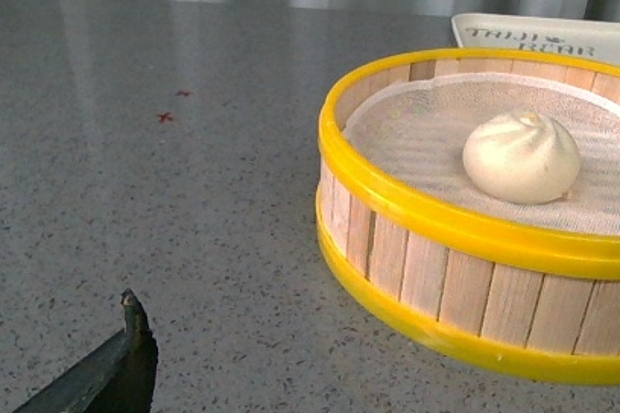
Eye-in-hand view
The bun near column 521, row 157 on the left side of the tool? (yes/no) No
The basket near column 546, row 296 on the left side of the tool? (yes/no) No
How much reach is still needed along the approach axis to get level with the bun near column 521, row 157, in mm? 186 mm
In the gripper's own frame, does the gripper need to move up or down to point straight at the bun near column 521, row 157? Down
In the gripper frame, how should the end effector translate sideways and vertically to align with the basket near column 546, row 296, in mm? 62 mm right; 64 mm down
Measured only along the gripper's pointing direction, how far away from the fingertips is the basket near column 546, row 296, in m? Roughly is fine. 0.10 m
